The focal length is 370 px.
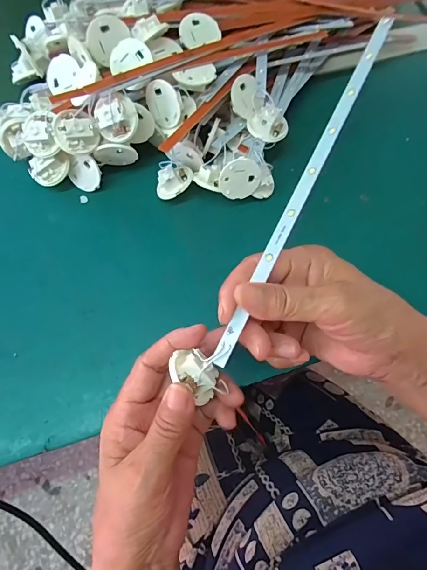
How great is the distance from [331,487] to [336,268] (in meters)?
0.184

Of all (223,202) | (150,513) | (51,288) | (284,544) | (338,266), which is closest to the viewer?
(150,513)

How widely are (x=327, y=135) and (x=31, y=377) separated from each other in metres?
0.290

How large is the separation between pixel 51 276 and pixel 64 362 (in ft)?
0.255

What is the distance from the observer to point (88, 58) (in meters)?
0.328

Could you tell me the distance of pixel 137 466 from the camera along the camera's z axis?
0.210 m

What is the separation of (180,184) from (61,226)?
0.118m

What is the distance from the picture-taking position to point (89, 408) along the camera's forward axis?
29.1 centimetres

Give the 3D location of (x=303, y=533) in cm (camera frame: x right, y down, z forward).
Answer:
(6.6, 18.4, 27.3)

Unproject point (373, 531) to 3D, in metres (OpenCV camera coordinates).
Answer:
(0.099, 0.152, 0.228)

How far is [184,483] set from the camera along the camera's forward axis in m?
0.249

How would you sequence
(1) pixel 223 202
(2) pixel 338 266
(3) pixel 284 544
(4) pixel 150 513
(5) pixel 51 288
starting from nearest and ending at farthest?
(4) pixel 150 513 → (2) pixel 338 266 → (3) pixel 284 544 → (5) pixel 51 288 → (1) pixel 223 202

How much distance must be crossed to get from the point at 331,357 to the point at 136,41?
0.303 m

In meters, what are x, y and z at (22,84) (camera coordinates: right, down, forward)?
(-0.201, -0.211, 0.389)

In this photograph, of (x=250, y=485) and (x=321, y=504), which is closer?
(x=321, y=504)

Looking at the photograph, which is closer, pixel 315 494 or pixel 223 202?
pixel 315 494

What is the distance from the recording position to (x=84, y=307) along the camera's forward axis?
319mm

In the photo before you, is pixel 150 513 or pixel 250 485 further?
pixel 250 485

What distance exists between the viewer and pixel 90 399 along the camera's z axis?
29.4 cm

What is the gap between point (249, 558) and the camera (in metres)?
0.291

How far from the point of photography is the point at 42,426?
286mm

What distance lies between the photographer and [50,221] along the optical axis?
346 mm

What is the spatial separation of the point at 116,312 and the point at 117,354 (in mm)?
37
